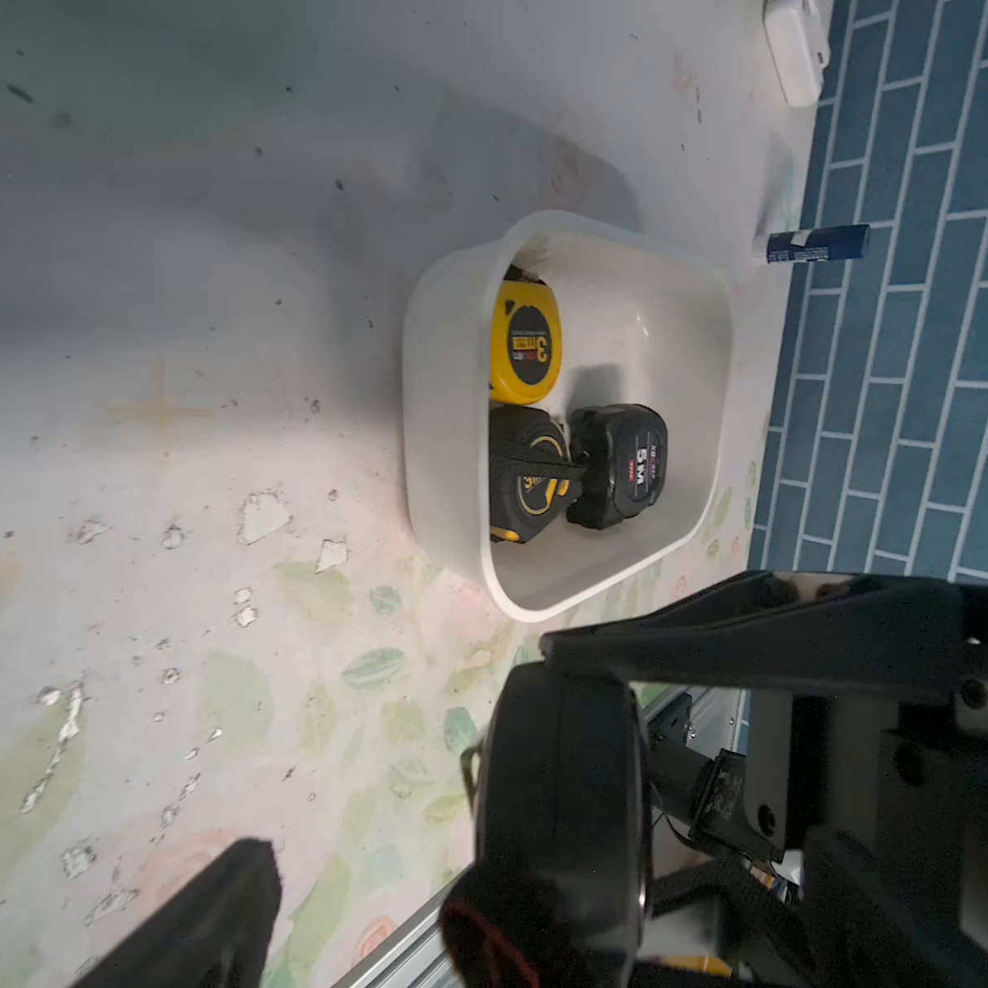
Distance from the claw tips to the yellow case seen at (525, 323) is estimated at 22.0 cm.
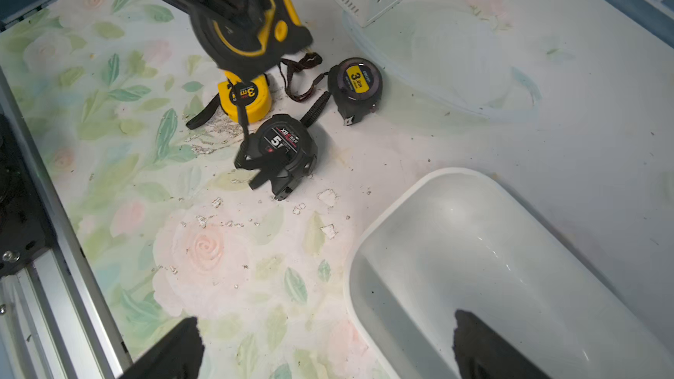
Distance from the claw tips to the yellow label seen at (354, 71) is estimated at 26.1 cm.
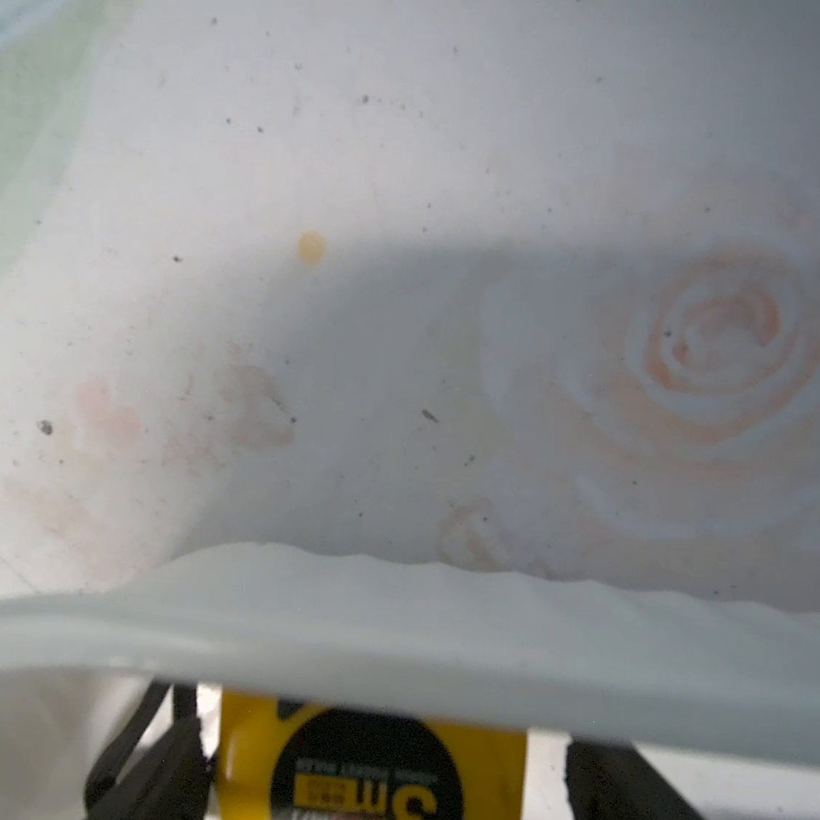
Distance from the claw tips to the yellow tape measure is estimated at 1.1 cm.
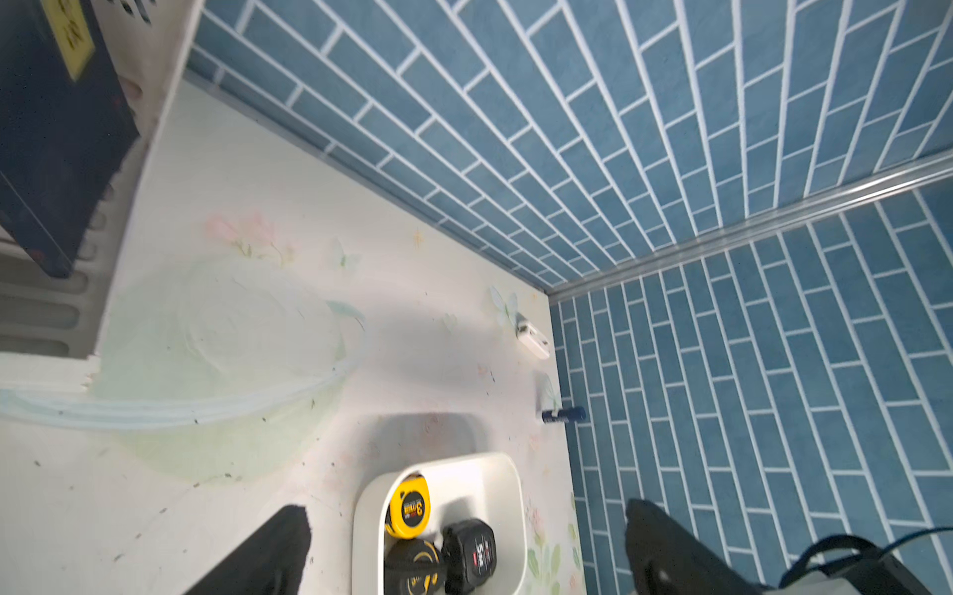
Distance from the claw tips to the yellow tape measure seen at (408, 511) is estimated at 32.3 cm.
